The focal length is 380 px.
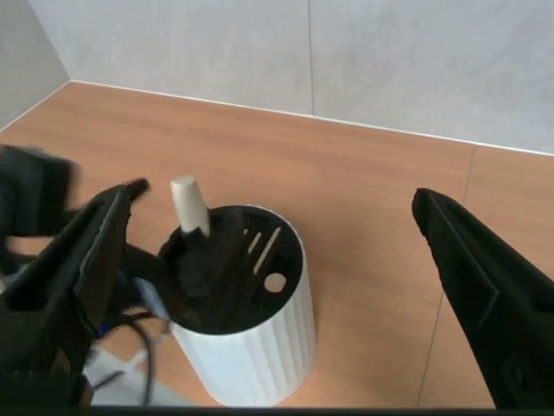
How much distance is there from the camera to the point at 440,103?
0.70 meters

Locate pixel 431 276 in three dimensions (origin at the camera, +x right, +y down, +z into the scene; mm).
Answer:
(222, 100, 562)

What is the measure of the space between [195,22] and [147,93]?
0.32 m

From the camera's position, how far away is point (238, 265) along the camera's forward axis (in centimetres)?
37.0

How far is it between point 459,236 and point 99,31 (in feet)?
3.61

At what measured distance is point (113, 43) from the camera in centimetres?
95.9

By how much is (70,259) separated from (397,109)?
0.75 metres

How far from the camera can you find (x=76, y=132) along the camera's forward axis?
96.3 centimetres

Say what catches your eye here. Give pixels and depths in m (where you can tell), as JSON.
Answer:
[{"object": "cream handle", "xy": [187, 202]}, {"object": "white ribbed utensil holder", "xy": [260, 335], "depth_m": 0.339}]

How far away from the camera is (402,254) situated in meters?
0.59

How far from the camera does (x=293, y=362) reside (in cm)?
40.4

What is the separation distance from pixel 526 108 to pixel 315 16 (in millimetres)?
389

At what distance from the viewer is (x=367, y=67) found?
28.05 inches

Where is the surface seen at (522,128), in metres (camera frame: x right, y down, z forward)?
(0.421, -0.137, 0.677)

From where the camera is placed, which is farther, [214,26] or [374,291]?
[214,26]

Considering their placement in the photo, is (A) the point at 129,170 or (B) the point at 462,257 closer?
(B) the point at 462,257

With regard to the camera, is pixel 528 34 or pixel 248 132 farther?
pixel 248 132

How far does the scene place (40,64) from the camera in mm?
992
